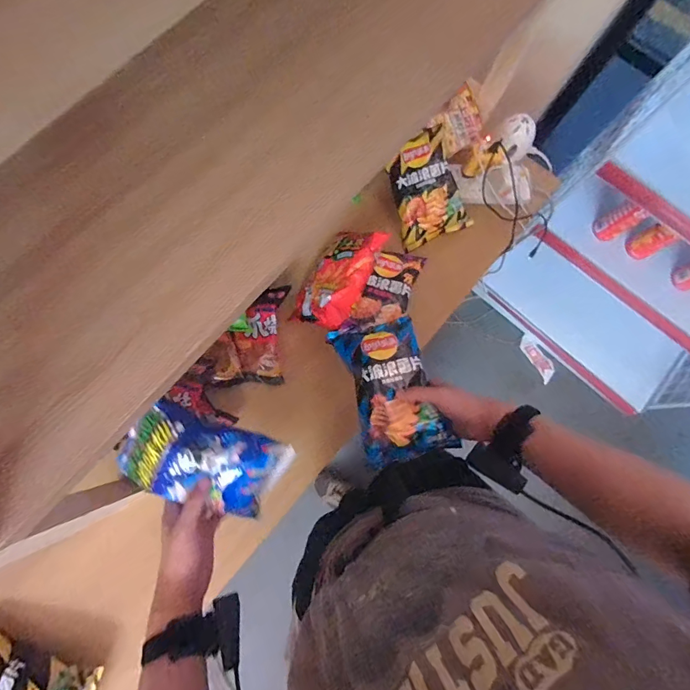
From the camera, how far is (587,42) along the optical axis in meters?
1.02

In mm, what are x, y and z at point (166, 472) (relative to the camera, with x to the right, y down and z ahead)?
(-221, 155, 500)

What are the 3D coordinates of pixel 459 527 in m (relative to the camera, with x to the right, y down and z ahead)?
(0.104, 0.166, 0.392)

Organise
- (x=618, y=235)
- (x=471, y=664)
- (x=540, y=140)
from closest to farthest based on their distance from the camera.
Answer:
(x=471, y=664), (x=618, y=235), (x=540, y=140)

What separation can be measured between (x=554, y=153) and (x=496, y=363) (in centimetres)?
74.3

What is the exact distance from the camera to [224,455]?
506mm

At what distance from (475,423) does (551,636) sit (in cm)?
30.2

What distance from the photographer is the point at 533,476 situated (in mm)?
518

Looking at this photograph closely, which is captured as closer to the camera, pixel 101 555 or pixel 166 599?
pixel 166 599

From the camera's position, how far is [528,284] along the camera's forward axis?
1.34 meters

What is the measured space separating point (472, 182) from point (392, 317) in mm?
330

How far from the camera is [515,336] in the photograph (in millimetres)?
1537

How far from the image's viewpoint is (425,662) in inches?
11.35

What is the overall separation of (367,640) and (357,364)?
1.090 ft

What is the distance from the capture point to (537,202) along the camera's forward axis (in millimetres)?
833

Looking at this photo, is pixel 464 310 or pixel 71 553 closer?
pixel 71 553

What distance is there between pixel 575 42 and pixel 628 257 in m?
0.57

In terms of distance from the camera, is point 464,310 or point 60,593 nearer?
point 60,593

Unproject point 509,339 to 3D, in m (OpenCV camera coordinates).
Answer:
(0.602, -0.027, 1.548)

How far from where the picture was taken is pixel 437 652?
290 millimetres

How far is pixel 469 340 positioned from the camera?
1.60 metres

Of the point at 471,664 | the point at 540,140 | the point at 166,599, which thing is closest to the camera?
the point at 471,664

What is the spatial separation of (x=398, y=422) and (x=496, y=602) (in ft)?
0.92
